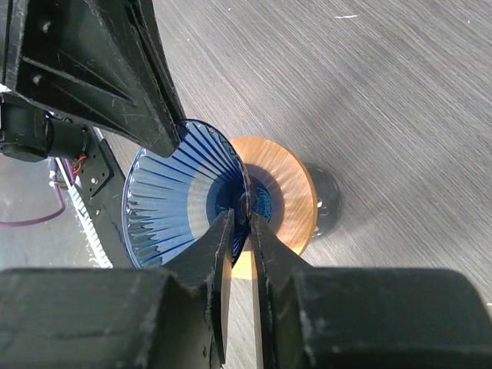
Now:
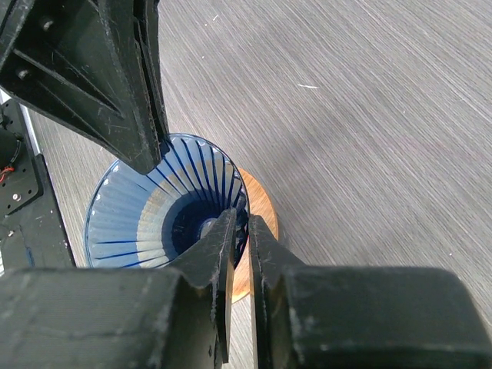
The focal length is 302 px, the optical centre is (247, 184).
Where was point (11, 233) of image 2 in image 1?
[97, 212]
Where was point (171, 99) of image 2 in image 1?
[206, 63]
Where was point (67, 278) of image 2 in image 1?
on the gripper
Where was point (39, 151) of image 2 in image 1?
[102, 137]
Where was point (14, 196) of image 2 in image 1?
[93, 180]
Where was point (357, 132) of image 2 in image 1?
[409, 59]
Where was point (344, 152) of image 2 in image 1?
[395, 86]
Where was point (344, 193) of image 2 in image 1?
[399, 131]
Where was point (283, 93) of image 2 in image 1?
[319, 31]
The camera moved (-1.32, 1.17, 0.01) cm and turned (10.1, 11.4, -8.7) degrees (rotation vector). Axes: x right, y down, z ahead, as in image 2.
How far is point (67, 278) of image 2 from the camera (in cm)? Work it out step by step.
Same point in image 1: it moves with the camera, so can't triangulate
Estimated depth ≈ 3.4 cm
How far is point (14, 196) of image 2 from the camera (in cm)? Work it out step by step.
Same point in image 1: (93, 180)
Lens distortion: small
With the camera's turn undone = (93, 180) rotated by (-10.1, -11.4, 8.7) degrees = (5, 205)
Shift in x = 5 − 14 = -9 px, too small to triangulate
Estimated depth ≈ 43.7 cm
